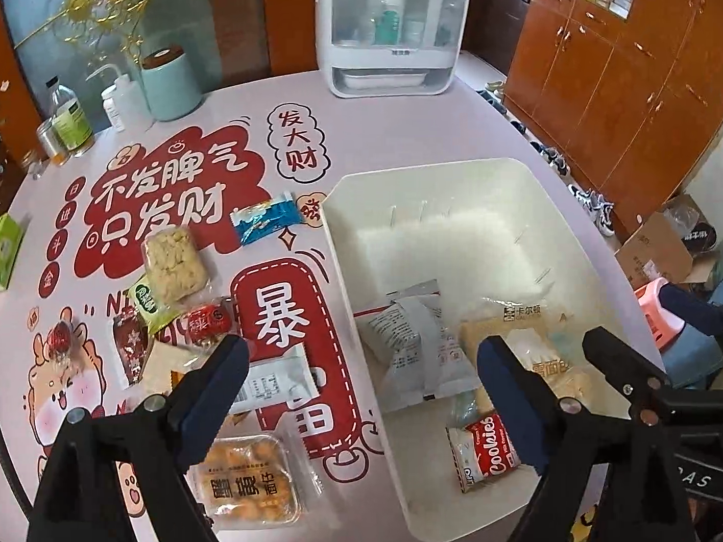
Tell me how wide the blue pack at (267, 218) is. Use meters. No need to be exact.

about 0.04 m

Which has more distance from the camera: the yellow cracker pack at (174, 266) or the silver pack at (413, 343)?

the yellow cracker pack

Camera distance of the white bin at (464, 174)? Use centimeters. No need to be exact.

about 32 cm

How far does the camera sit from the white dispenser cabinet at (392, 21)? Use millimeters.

about 421 mm

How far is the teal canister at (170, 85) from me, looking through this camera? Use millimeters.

about 433 mm

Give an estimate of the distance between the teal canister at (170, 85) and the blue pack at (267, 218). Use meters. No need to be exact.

about 0.37 m

